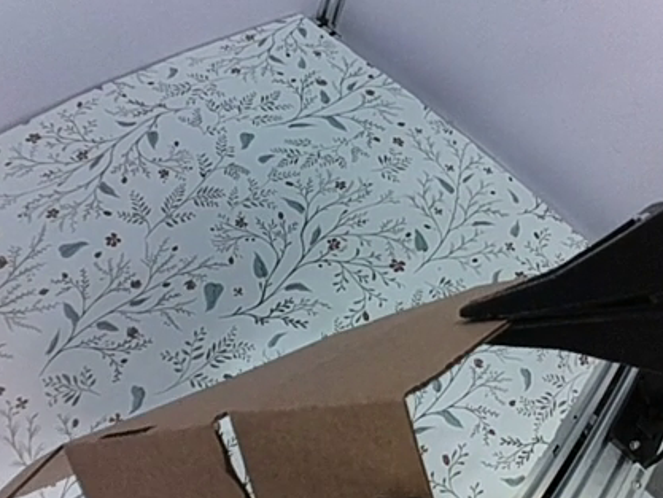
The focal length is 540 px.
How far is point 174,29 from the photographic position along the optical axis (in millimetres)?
702

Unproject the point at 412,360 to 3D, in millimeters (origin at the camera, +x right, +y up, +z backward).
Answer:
(19, -27, -127)

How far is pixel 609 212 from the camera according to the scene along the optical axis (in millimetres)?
729

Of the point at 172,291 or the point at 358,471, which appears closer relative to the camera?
the point at 358,471

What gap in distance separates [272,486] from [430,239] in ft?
1.80

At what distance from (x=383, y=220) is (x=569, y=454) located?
0.34m

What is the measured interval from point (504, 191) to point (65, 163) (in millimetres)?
574

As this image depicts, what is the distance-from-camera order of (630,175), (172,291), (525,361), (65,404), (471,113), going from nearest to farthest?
(65,404)
(172,291)
(525,361)
(630,175)
(471,113)

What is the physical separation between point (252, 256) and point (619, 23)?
0.54 metres

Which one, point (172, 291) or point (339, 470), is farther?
point (172, 291)

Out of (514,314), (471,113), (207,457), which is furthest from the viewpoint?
(471,113)

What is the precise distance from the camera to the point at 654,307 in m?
0.12

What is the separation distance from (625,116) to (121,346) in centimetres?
67.0

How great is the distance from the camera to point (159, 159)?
2.040ft

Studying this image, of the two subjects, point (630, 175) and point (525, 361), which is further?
point (630, 175)

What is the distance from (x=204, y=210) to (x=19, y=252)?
8.31 inches

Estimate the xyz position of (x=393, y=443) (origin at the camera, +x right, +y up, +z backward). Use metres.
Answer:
(0.011, -0.036, -0.096)

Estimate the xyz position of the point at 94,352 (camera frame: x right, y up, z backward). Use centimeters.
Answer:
(-22.5, -9.6, -47.4)

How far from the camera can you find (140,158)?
0.62 metres

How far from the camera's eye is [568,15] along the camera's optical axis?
0.63 m

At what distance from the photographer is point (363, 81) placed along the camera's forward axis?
0.80 metres

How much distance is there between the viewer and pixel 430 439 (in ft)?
1.63

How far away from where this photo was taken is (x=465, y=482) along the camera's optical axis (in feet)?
1.56
